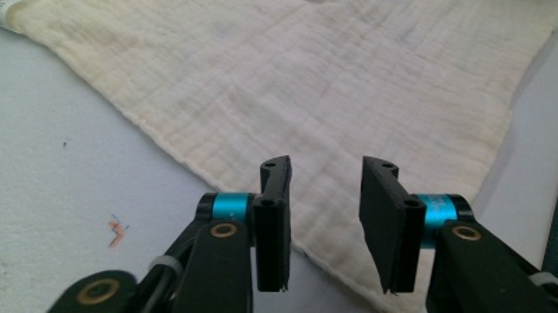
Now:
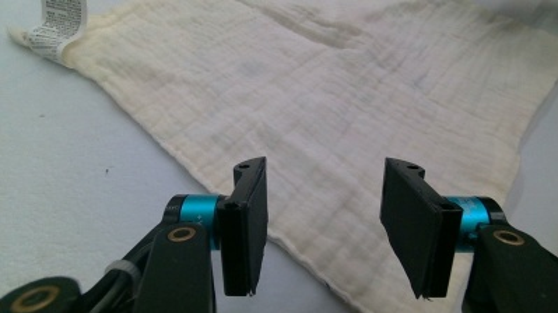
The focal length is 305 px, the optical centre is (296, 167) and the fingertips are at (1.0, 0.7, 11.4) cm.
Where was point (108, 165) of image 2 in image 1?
[65, 138]
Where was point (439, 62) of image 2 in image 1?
[428, 14]
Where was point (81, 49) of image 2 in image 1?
[29, 11]
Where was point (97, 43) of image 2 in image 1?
[47, 5]
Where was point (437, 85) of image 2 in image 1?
[424, 40]
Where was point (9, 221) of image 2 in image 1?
out of view
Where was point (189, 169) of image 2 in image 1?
[154, 139]
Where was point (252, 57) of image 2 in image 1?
[223, 16]
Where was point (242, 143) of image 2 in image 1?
[213, 108]
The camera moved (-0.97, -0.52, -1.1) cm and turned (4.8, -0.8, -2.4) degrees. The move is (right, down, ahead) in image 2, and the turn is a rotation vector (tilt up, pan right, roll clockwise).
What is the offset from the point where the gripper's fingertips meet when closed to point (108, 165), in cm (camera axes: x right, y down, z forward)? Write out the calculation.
Match in image 1: (65, 138)
Lens distortion: small
Corrected for the turn = (65, 138) rotated by (-4.8, 0.8, 2.4) degrees = (74, 154)
Disparity in x = 74 - 108 = -34 px
Pixels from centre = 74 - 296 = -222 px
Depth = (focal length · move right - pixels from centre · move ahead) / disparity = (305 · (-0.97) - (-222) · (-1.1)) / (-34) = (-295.85 - 244.2) / (-34) = -540.05 / (-34) = 15.9 cm
Right of the camera = (x - centre x) · depth / focal length = (108 - 296) · 15.9 / 305 = -9.8 cm
Down from the camera = (y - centre y) · depth / focal length = (165 - 167) · 15.9 / 305 = -0.1 cm
From the fingertips = (right, down, depth) - fingertips = (-9.8, -0.1, 15.9) - (1.0, 0.7, 11.4) = (-10.8, -0.8, 4.5) cm
Would closing now pinch that exact spot? no
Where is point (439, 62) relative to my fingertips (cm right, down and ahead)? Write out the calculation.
Match in image 1: (428, 14)
Lens distortion: small
Corrected for the turn = (428, 14) rotated by (-4.8, 0.8, 2.4) degrees = (434, 49)
Disparity in y = 49 - 62 = -13 px
Pixels from centre = 49 - 167 = -118 px
Depth = (focal length · move down - pixels from centre · move ahead) / disparity = (305 · (-0.52) - (-118) · (-1.1)) / (-13) = (-158.6 - 129.8) / (-13) = -288.4 / (-13) = 22.2 cm
Right of the camera ≈ 10.5 cm
Down from the camera ≈ -7.8 cm
From the fingertips = (right, down, depth) - fingertips = (10.5, -7.8, 22.2) - (1.0, 0.7, 11.4) = (9.5, -8.5, 10.8) cm
Would closing now pinch that exact spot? no
